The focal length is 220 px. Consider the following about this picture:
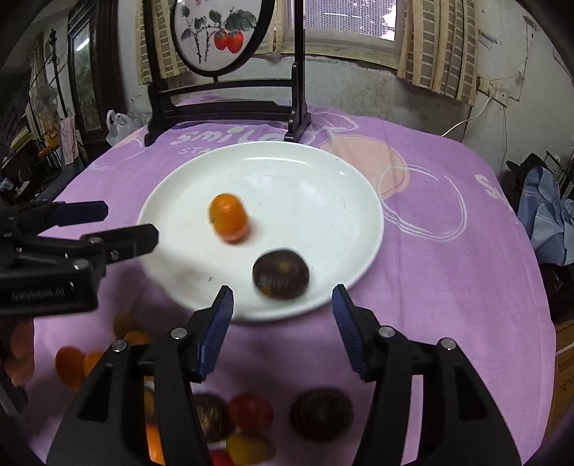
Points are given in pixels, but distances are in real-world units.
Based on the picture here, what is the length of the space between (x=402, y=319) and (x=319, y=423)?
10.8 cm

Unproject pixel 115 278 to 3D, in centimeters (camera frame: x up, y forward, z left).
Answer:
(-4.8, 18.4, 18.3)

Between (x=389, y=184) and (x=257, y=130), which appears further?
(x=257, y=130)

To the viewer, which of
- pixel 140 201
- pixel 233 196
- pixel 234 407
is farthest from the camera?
pixel 140 201

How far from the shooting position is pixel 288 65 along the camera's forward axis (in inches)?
30.12

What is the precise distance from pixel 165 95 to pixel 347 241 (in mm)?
501

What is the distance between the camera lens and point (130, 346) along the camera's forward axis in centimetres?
6.2

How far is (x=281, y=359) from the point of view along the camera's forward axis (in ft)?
0.477

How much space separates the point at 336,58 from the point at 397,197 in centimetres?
81.8

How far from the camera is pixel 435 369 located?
55 millimetres

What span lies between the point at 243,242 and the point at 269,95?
3.139ft

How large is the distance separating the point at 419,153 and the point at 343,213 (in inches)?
9.01

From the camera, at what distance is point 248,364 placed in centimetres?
14.2

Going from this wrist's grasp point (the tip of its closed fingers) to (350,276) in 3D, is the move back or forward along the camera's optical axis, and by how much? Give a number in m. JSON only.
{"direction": "forward", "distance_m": 0.026}

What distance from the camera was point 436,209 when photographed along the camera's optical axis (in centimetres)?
23.5

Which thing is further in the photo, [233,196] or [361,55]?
[361,55]

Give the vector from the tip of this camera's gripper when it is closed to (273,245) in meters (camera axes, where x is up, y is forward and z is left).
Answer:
(0.026, 0.081, 0.012)

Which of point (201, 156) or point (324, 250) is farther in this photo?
point (201, 156)

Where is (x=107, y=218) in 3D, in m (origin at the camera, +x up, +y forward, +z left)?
(0.024, 0.243, 0.257)

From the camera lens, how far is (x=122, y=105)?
102.6 cm

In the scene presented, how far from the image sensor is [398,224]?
226 mm

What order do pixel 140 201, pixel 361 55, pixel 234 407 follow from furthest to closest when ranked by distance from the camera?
pixel 361 55 → pixel 140 201 → pixel 234 407

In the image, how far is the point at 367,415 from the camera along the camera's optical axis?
0.361 feet

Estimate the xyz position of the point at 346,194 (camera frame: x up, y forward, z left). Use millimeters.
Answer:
(47, 248, -73)

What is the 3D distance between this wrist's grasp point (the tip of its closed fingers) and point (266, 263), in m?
0.042

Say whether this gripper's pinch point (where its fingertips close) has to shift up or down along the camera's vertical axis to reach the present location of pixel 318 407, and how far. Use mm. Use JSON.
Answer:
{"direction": "down", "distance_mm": 72}

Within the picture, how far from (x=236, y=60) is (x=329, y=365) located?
1.427 feet
